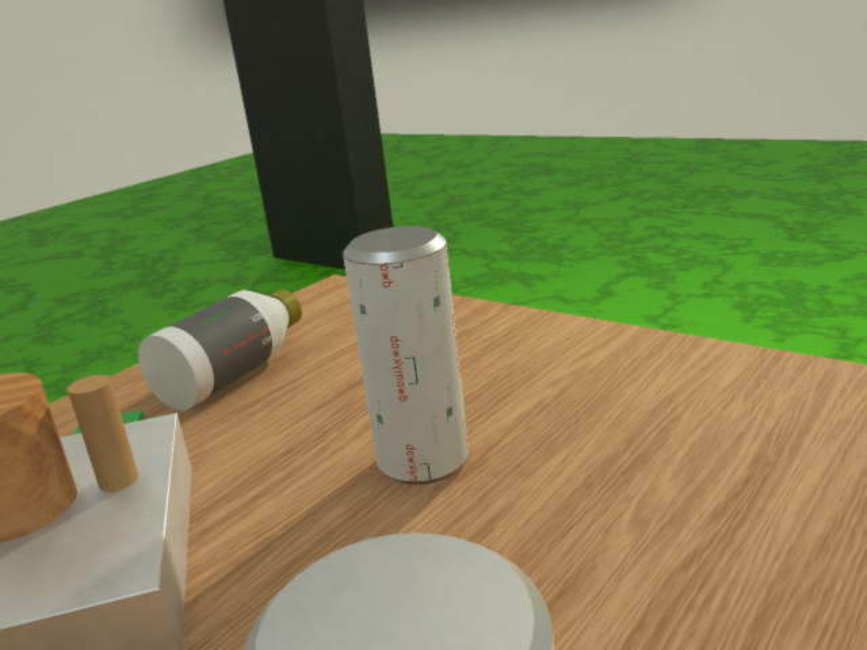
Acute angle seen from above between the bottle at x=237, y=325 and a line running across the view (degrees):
59°
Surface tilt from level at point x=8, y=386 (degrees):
0°
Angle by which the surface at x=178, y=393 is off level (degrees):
90°
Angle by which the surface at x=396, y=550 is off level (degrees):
0°
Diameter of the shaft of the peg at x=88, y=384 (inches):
0.8 inches
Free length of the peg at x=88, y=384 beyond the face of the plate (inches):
2.2 inches
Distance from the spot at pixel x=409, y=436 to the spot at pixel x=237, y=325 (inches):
7.9 inches
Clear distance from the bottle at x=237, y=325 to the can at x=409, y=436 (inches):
5.7 inches
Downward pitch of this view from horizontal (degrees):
22°
